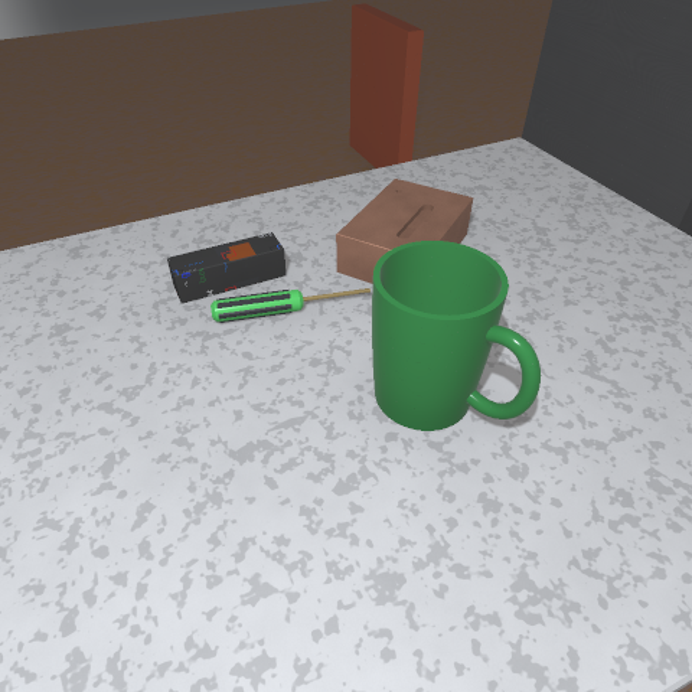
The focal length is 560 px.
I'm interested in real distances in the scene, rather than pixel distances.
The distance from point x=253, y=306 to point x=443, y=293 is 15.1 cm.
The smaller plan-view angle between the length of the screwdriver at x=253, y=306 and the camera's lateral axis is 13°.
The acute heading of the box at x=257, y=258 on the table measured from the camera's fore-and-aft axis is 64°.
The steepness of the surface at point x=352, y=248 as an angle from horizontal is 90°.
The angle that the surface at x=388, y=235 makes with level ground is 0°.
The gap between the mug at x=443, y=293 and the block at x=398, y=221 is 6.9 cm.
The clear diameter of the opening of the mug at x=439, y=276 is 6.9 cm.
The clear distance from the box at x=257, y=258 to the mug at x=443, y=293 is 13.6 cm.
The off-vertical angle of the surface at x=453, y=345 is 1°.
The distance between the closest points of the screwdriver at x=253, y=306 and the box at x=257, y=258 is 2.3 cm.
